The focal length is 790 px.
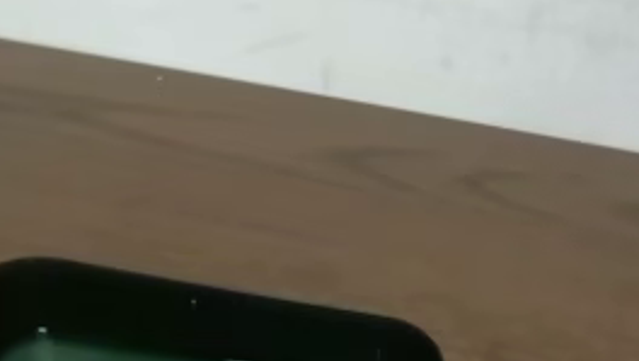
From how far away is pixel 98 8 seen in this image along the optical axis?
61.3 cm

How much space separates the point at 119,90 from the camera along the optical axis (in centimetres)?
58.6

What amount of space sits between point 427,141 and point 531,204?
0.098m

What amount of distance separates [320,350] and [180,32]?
0.350 metres

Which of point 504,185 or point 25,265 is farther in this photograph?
point 504,185

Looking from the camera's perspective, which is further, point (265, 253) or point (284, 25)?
point (284, 25)

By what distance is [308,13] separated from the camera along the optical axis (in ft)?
1.929

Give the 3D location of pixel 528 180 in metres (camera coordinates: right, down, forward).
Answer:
(0.147, 0.000, 0.545)

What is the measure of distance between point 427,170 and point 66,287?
28.1 centimetres

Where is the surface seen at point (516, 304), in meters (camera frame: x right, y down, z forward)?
(0.106, 0.066, 0.415)

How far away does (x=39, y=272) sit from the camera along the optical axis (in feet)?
1.067

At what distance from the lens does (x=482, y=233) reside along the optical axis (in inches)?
18.65

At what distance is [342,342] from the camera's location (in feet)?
1.082

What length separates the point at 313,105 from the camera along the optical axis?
0.610 m

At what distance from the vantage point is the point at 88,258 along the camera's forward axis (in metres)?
0.405

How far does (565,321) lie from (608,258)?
0.082 m

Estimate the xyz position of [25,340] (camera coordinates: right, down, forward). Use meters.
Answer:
(-0.124, 0.068, 0.335)

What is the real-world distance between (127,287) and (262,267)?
10.1cm

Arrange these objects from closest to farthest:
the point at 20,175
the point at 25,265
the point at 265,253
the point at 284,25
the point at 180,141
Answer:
1. the point at 25,265
2. the point at 265,253
3. the point at 20,175
4. the point at 180,141
5. the point at 284,25

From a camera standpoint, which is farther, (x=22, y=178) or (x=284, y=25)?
(x=284, y=25)

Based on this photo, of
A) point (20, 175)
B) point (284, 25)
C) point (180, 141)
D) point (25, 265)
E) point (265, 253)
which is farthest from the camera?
point (284, 25)

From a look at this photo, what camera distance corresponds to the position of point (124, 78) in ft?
1.983

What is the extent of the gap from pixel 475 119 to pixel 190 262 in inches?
11.40
